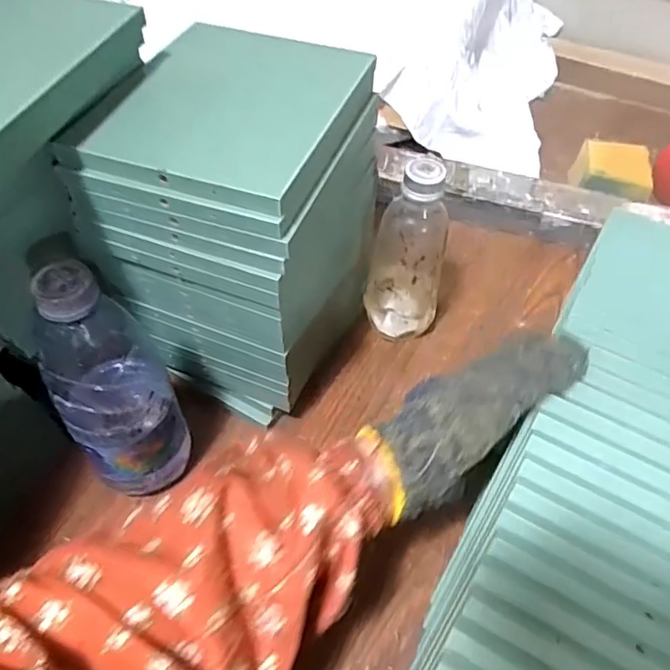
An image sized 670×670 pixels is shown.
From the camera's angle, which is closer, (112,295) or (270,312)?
(270,312)

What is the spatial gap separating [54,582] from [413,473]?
0.17m

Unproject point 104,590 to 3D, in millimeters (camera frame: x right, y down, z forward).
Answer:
(-98, 108, 246)

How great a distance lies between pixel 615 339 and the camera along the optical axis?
35.6cm

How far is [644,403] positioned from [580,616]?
0.13 metres

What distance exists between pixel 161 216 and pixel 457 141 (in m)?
0.44

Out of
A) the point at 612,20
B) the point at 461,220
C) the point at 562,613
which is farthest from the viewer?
the point at 612,20

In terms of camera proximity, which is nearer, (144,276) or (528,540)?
(528,540)

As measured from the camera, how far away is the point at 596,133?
72.8cm

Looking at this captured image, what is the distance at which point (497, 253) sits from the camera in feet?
1.95

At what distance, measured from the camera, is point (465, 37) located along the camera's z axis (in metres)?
0.68

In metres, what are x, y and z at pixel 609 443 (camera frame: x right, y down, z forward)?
(0.148, 0.058, 0.313)

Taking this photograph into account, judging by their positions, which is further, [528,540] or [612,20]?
[612,20]

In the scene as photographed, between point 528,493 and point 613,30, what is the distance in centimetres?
83.7

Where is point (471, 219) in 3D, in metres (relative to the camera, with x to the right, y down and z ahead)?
(0.146, -0.123, 0.620)

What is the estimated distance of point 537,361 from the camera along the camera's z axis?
315 millimetres

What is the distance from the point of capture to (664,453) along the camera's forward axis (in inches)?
12.27

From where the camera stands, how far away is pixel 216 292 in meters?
0.37

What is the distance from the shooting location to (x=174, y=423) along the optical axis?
15.65 inches

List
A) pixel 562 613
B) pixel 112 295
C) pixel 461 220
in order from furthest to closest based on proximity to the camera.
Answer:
pixel 461 220 > pixel 112 295 > pixel 562 613

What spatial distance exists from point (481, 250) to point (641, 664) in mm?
417

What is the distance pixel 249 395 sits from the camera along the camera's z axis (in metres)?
0.44

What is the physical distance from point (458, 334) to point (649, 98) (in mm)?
568
